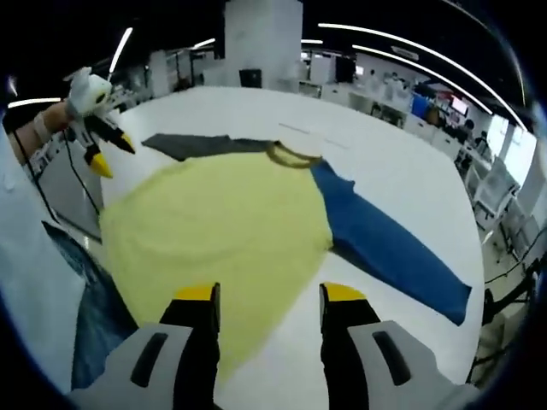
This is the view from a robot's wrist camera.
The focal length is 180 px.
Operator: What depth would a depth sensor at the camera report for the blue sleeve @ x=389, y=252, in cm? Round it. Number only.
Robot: 22
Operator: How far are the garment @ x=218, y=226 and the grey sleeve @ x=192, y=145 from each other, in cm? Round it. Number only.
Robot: 31
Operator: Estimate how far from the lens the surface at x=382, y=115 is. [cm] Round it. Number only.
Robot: 351
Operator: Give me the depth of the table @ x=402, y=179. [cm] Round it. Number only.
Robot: 37
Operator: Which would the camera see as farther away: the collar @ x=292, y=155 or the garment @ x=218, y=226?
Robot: collar
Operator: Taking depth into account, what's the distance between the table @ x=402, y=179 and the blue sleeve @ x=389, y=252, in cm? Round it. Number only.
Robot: 26
